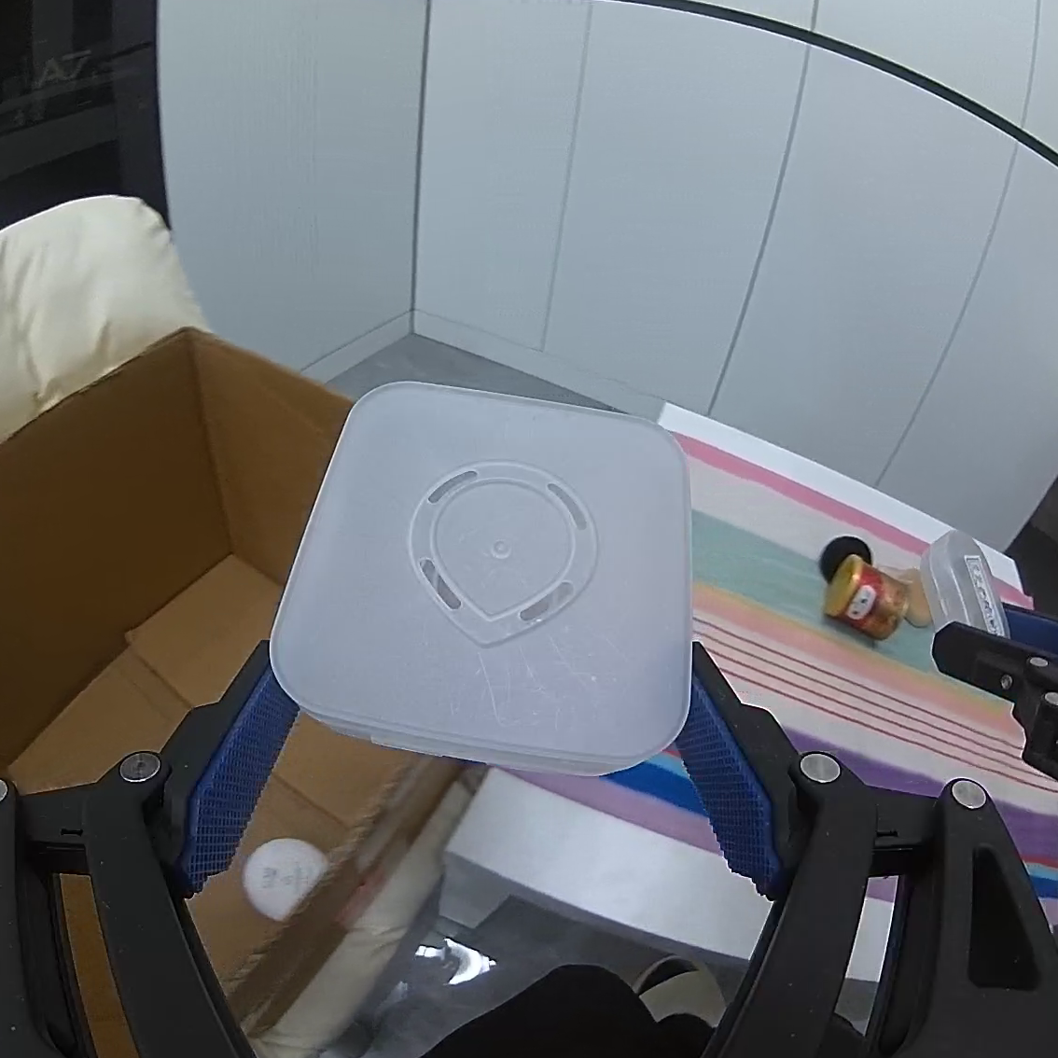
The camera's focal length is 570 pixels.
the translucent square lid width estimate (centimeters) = 7.9
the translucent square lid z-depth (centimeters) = 10.8
